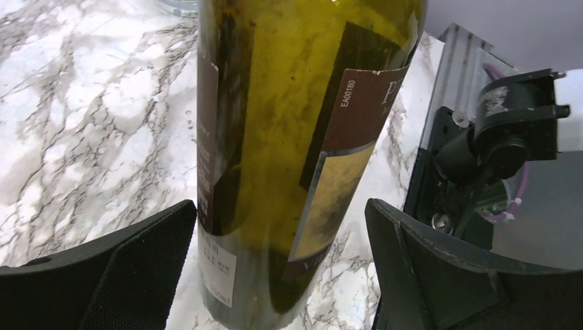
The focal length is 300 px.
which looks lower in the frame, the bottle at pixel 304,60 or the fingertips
The fingertips
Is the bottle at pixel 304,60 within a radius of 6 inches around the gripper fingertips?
Yes
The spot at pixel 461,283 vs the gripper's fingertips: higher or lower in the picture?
Lower
